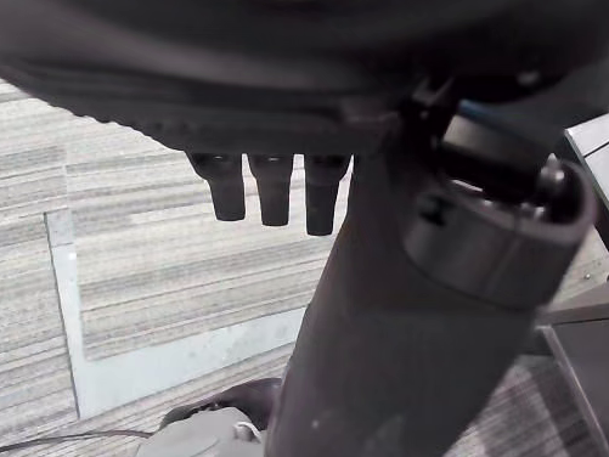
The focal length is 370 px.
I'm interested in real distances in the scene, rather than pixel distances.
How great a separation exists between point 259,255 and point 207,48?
654mm

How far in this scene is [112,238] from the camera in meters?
0.65

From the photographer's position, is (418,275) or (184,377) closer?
(418,275)

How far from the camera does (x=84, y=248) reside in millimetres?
634

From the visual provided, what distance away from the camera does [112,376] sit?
0.57 metres

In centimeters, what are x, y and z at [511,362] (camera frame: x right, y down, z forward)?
(4.2, 2.7, 7.1)

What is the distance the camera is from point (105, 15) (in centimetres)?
4.5

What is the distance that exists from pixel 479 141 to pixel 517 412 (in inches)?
33.62

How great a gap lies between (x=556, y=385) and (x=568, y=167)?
911mm

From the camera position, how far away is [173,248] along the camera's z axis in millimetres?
664

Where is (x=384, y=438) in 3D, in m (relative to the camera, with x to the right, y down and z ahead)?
(0.020, 0.052, 0.087)

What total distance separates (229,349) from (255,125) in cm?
61.7

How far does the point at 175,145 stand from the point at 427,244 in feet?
0.17

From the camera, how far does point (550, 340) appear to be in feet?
1.38

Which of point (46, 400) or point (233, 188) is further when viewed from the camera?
point (46, 400)

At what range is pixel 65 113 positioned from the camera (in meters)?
0.72

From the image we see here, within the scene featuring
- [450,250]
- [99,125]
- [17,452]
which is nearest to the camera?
[450,250]

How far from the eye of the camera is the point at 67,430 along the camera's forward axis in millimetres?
540

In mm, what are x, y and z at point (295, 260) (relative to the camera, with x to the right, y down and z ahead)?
(-17, 64, 706)

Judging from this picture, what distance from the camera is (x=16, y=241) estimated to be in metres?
0.62

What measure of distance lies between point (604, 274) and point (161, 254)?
0.97 meters

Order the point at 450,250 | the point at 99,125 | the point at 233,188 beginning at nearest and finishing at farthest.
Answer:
the point at 450,250
the point at 233,188
the point at 99,125

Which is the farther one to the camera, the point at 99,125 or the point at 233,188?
the point at 99,125
